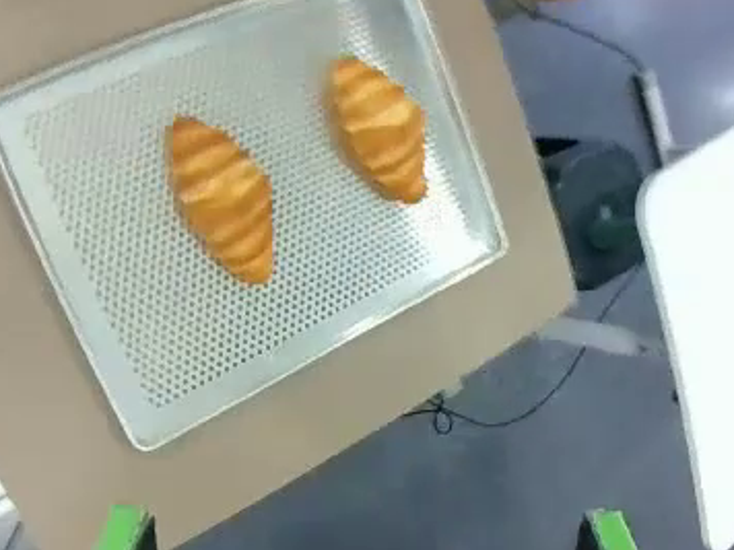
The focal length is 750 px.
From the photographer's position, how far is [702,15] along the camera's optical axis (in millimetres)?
2243

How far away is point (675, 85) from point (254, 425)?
2.022 metres

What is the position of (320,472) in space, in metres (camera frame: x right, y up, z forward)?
(-0.107, -0.456, 1.681)

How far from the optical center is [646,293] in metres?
2.152

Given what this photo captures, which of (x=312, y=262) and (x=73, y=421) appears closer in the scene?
(x=73, y=421)

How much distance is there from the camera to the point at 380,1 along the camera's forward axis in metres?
0.666

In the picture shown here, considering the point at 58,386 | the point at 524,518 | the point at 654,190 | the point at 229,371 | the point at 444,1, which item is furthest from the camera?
the point at 524,518

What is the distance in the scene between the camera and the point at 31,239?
0.536 metres

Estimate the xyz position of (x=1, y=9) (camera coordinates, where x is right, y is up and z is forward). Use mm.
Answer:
(-285, 210, 511)

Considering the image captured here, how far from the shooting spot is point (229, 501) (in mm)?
629

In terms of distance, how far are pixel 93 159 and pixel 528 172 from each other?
1.426 feet

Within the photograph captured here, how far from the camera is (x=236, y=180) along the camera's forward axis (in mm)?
564

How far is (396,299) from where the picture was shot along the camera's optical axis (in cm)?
69.1

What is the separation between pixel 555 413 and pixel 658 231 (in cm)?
122.4

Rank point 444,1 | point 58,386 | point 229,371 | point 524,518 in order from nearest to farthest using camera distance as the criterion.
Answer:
point 58,386
point 229,371
point 444,1
point 524,518

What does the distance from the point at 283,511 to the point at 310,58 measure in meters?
1.249

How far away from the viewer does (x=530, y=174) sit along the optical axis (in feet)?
2.508

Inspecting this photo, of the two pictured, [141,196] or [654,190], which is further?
[654,190]

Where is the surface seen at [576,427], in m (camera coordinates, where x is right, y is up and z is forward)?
(0.596, -0.432, 2.041)

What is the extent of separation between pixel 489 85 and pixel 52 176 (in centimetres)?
42.9

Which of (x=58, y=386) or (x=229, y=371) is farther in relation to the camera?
(x=229, y=371)

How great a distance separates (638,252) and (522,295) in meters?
0.731

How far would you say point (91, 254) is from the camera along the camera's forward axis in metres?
0.560
